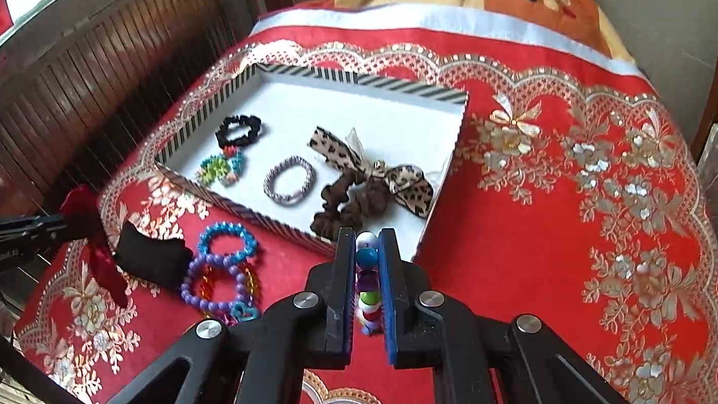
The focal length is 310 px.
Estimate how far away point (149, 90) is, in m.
0.54
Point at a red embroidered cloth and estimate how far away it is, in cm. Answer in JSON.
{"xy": [569, 216], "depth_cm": 25.5}
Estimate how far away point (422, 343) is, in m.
0.07
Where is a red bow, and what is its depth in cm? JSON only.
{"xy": [106, 278], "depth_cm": 17.3}
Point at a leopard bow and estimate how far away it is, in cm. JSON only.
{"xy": [335, 150], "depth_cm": 31.3}
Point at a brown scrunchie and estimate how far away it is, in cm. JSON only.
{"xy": [372, 200], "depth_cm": 27.8}
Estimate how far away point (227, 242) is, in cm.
28.3
